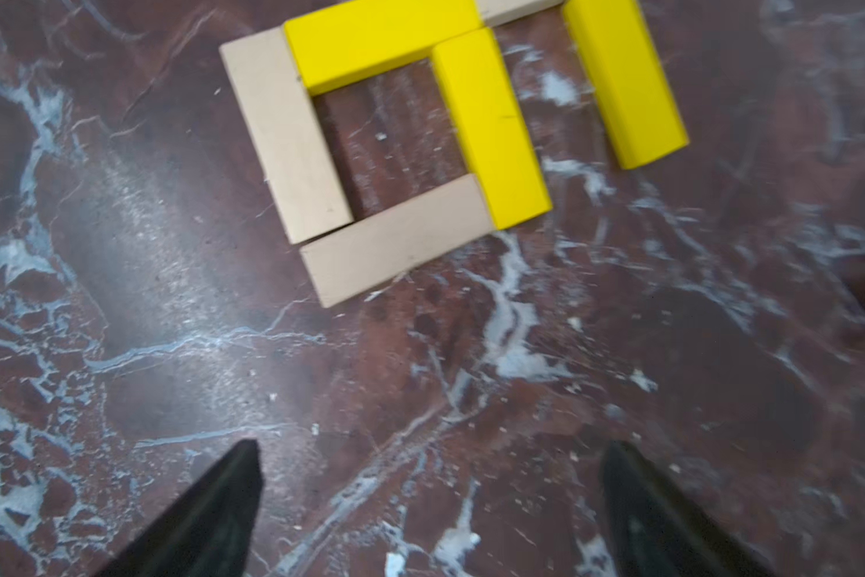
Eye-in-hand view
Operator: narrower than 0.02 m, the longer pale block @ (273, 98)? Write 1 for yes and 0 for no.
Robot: 0
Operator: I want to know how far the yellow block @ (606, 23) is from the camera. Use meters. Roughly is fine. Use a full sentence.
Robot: The estimated depth of the yellow block @ (606, 23) from the camera is 0.20 m.
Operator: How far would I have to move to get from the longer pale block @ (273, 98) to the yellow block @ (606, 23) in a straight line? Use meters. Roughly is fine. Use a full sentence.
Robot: The distance from the longer pale block @ (273, 98) to the yellow block @ (606, 23) is 0.17 m.
